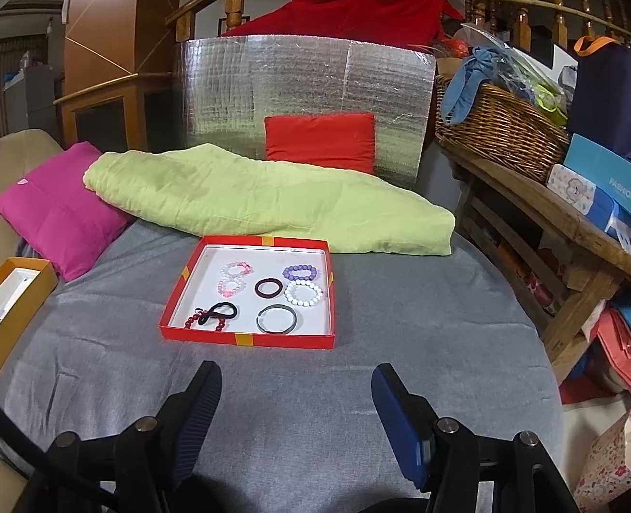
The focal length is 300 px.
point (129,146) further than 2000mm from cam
no
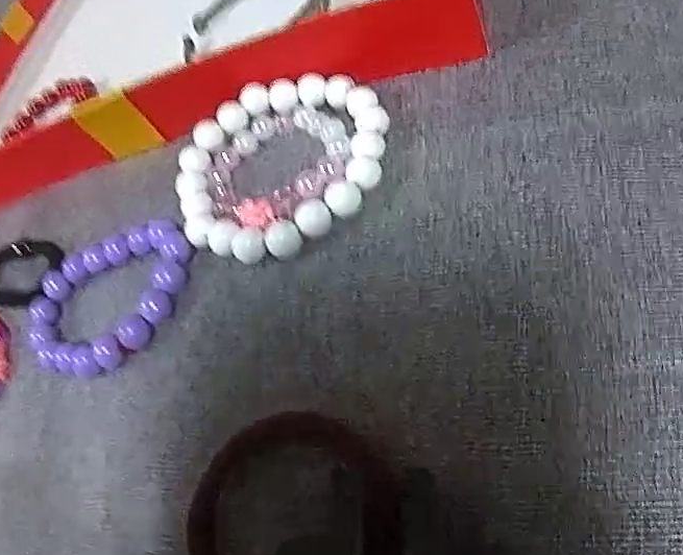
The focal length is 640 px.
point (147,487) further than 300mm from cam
no
